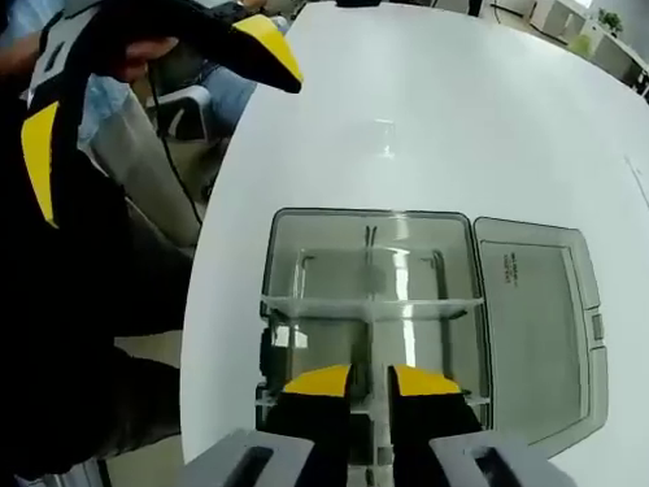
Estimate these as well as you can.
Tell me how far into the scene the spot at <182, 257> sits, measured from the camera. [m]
0.441 metres
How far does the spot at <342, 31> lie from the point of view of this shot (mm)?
367 millimetres
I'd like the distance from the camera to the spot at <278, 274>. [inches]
6.1 inches
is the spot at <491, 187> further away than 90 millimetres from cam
yep
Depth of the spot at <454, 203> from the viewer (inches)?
8.1 inches
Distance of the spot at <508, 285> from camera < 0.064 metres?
nope
